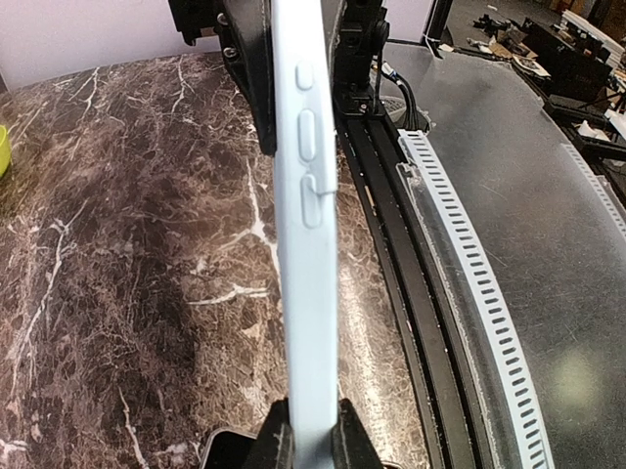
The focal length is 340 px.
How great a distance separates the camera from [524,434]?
0.224 m

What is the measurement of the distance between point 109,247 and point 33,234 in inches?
4.43

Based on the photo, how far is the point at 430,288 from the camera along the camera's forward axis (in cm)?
31.1

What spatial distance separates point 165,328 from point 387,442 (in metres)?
0.205

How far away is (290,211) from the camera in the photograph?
7.1cm

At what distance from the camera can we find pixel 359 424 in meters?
0.074

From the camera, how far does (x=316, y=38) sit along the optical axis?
0.068 metres

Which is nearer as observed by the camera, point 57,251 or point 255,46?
point 255,46

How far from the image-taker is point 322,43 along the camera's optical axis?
69 mm

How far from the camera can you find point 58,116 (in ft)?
1.367

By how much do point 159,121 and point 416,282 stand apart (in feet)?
1.250

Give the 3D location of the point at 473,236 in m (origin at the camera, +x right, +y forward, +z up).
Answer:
(0.191, 0.346, -0.001)

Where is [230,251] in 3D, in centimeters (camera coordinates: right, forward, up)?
(-7.0, 31.1, -1.5)

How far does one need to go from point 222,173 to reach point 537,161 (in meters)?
0.483

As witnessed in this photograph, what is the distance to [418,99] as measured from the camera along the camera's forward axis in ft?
1.638

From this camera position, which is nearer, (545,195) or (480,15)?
(545,195)

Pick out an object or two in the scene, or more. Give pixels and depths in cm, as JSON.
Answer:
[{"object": "case", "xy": [305, 244], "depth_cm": 7.1}]

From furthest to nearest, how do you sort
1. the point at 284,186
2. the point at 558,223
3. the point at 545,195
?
the point at 545,195
the point at 558,223
the point at 284,186
